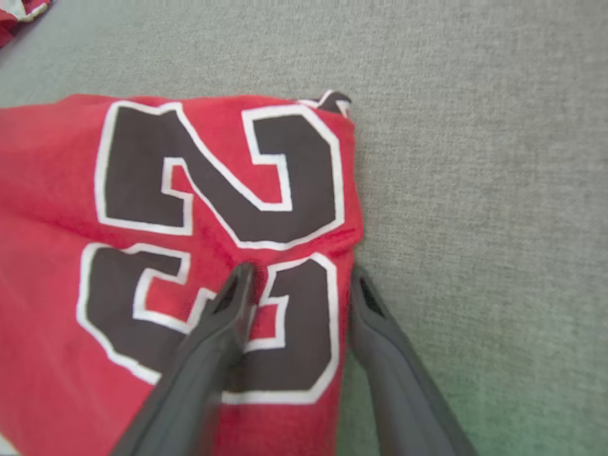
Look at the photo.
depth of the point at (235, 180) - 10.3 centimetres
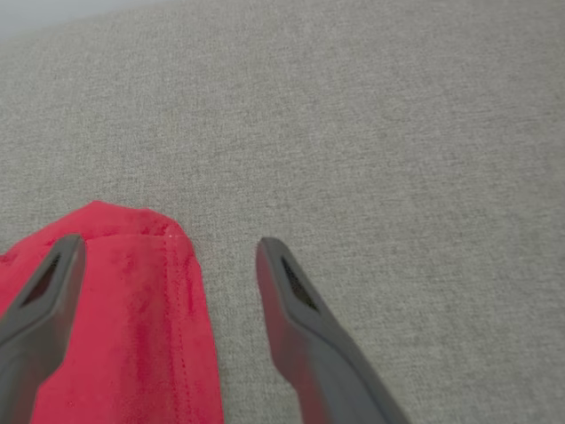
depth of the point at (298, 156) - 20.7 centimetres
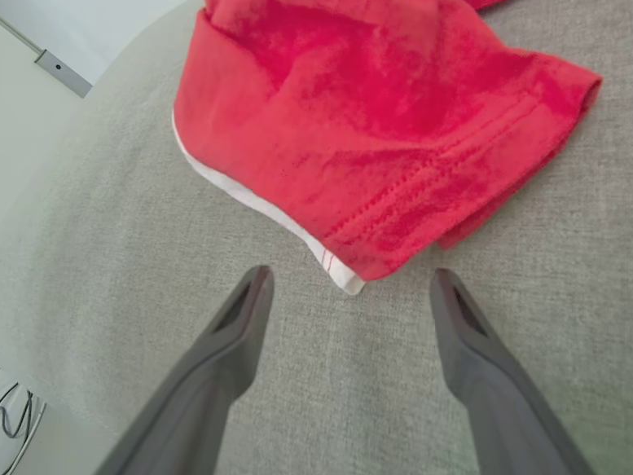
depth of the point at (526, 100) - 10.7 centimetres
